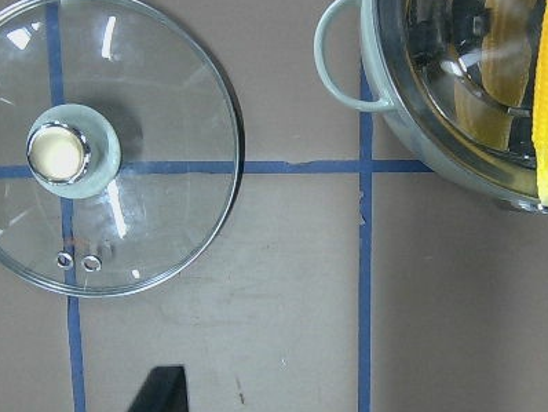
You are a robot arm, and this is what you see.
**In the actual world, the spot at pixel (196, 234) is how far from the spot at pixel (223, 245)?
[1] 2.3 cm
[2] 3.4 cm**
[1]

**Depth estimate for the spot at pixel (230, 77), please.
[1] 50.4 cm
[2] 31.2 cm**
[1]

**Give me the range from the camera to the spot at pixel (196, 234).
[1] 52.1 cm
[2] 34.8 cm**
[1]

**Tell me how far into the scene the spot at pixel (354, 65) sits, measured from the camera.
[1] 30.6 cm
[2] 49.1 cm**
[2]

